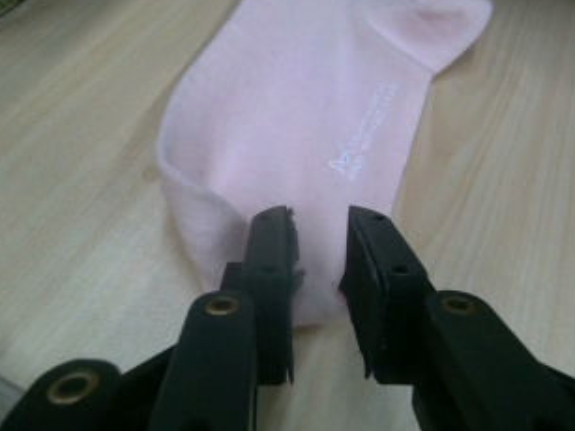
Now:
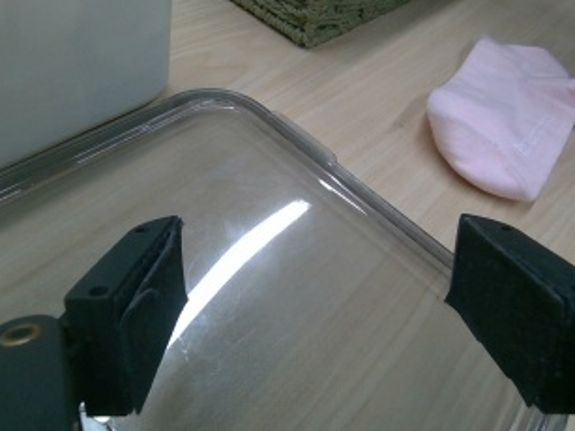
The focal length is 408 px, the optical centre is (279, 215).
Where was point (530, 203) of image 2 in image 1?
hidden
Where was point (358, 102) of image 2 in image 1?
[72, 140]
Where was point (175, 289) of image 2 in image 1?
on the gripper
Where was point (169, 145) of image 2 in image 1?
out of view
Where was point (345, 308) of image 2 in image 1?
out of view
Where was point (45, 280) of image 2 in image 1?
out of view
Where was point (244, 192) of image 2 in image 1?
out of view
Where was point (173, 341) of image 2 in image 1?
out of view
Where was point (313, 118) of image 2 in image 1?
out of view
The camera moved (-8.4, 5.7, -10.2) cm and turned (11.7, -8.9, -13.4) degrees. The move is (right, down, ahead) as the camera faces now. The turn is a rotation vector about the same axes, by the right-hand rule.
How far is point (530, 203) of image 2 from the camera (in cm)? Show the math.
Same point in image 1: hidden, so can't triangulate
Depth by eye: about 21.2 cm
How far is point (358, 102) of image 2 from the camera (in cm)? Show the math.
Same point in image 1: (72, 140)
Lens distortion: small
With the camera's turn undone = (72, 140) rotated by (-11.7, 8.9, 13.4) degrees = (162, 191)
Disparity in x = 162 - 358 = -196 px
Pixels from centre = 162 - 279 = -117 px
Depth = (focal length * move right - pixels from centre * move ahead) / disparity = (408 * (-8.4) - (-117) * (-10.2)) / (-196) = (-3427.2 - 1193.4) / (-196) = -4620.6 / (-196) = 23.6 cm
